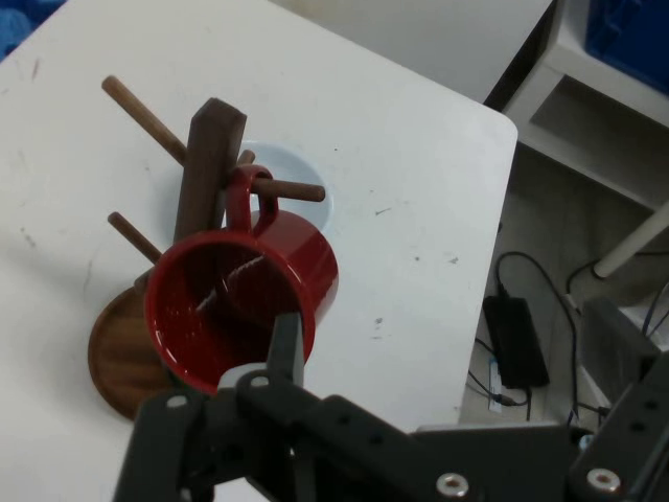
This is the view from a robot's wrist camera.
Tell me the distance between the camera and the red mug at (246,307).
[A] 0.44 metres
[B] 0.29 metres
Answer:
A
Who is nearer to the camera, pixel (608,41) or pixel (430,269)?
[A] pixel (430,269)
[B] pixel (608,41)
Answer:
A
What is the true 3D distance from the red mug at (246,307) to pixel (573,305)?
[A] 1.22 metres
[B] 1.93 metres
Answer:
A
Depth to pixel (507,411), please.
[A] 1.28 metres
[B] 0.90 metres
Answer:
A
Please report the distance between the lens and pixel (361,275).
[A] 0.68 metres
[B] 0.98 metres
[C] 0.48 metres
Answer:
A
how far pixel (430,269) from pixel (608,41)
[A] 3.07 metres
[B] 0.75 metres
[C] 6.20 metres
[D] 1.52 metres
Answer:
B
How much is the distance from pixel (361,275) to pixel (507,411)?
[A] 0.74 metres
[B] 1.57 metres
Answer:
A
